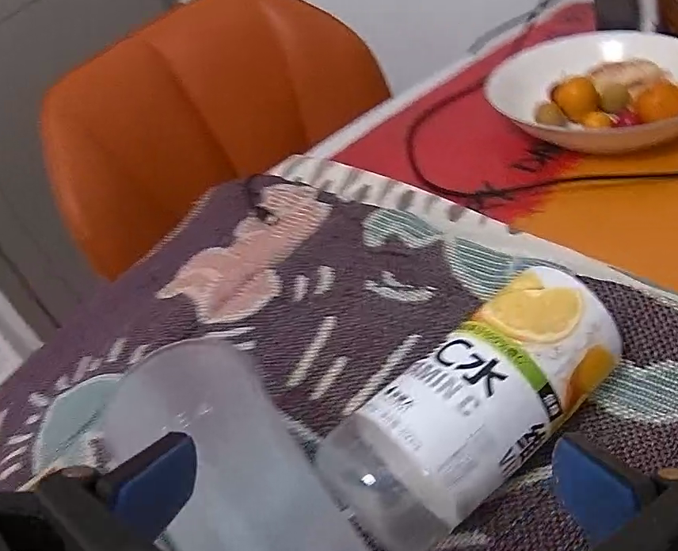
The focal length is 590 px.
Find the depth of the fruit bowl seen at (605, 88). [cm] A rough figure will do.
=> 42 centimetres
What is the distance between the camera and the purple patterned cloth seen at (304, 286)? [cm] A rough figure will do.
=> 39 centimetres
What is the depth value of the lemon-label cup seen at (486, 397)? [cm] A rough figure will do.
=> 21 centimetres
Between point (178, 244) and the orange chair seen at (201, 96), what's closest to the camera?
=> point (178, 244)
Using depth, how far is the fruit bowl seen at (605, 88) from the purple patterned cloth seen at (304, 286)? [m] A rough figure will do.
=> 0.29 metres
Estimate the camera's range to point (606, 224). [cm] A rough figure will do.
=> 35 centimetres
